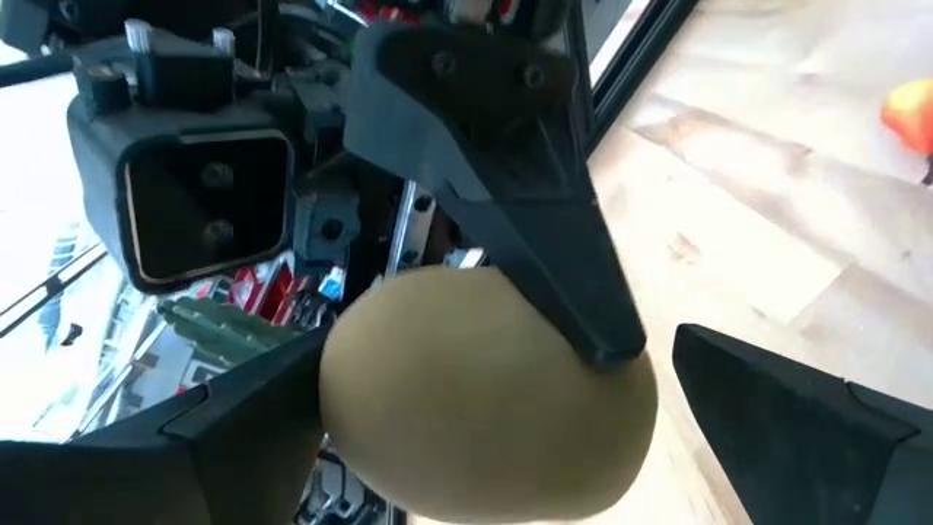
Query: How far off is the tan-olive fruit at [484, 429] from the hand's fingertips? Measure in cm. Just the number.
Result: 3.2
